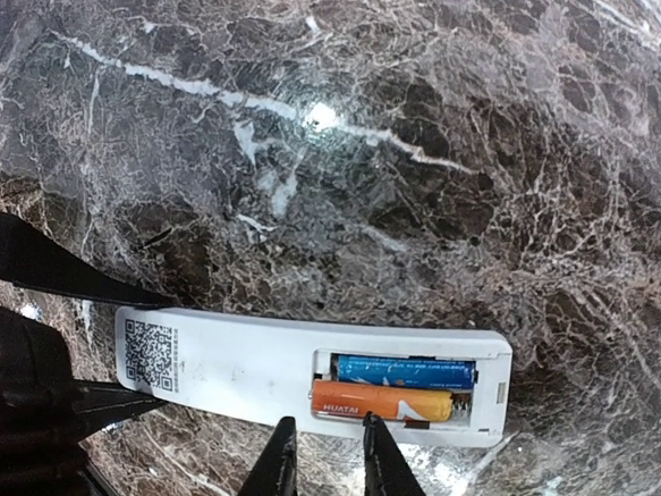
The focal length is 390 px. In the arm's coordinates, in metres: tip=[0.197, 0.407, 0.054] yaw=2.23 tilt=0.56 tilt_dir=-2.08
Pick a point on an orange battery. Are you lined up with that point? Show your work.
Orange battery: pixel (335, 397)
Spot straight below the gripper: (344, 408)
Error right in the image ~ -0.003 m
Error up in the image ~ 0.003 m
Image right, in the arm's axes = (cos(yaw), sin(yaw)) = (cos(2.23), sin(2.23)) = (-0.612, 0.790)
Image up, in the arm's axes = (-sin(yaw), cos(yaw)) = (-0.790, -0.612)
Move = error right * image right + error up * image up = -0.003 * (-0.612, 0.790) + 0.003 * (-0.790, -0.612) = (-0.001, -0.004) m
Target = tip + move = (0.197, 0.407) + (-0.001, -0.004) = (0.196, 0.403) m
Distance to move = sqrt((-0.001)**2 + (-0.004)**2) = 0.004 m
Lined up (within 0.02 m)? 0.004 < 0.02, so yes
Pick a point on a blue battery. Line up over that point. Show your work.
Blue battery: pixel (375, 370)
Spot straight below the gripper: (344, 408)
Error right in the image ~ 0.009 m
Error up in the image ~ 0.012 m
Image right, in the arm's axes = (cos(yaw), sin(yaw)) = (cos(2.23), sin(2.23)) = (-0.612, 0.790)
Image up, in the arm's axes = (-sin(yaw), cos(yaw)) = (-0.790, -0.612)
Move = error right * image right + error up * image up = 0.009 * (-0.612, 0.790) + 0.012 * (-0.790, -0.612) = (-0.015, 0.000) m
Target = tip + move = (0.197, 0.407) + (-0.015, 0.000) = (0.182, 0.407) m
Distance to move = sqrt((-0.015)**2 + 0.000**2) = 0.015 m
Lined up before moving (within 0.02 m)? 0.015 < 0.02, so yes
